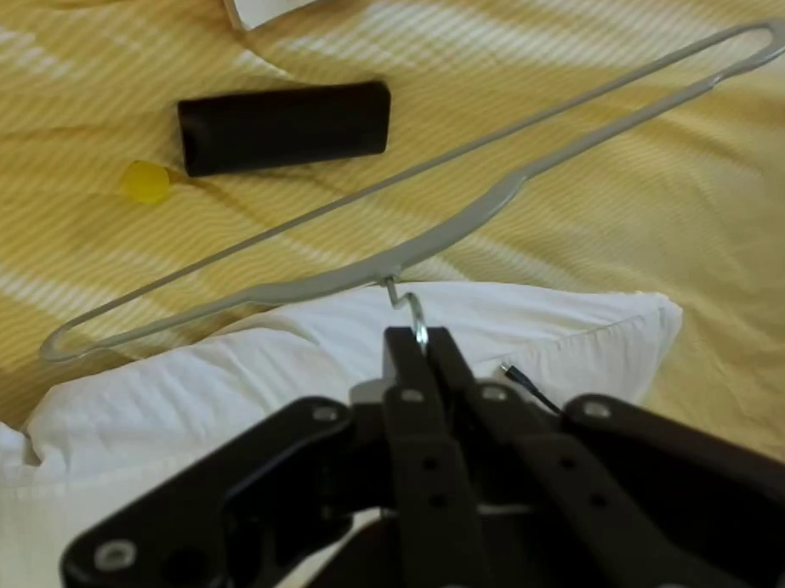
### In the picture, if the yellow cap @ 145,181 slid a little to the right, would the sideways gap between the yellow cap @ 145,181 and the black bar widen?
no

### After an up-down flip of the picture, where would the yellow cap @ 145,181 sit relative to the black bar: left or right?
left

### Sliding the camera sideways to get the large white pillow @ 144,400 out of the shot quickest, which way should it move, right or left?
right

### Which one would be too big for the other's tight-fitting case, the black bar or the yellow cap @ 145,181?
the black bar

### If the photo were rotated a quarter turn counterclockwise, would the large white pillow @ 144,400 end up nearer the bottom or top?
bottom

### If the yellow cap @ 145,181 were tagged 'large' and the black bar tagged 'small', would the tags be wrong?
yes

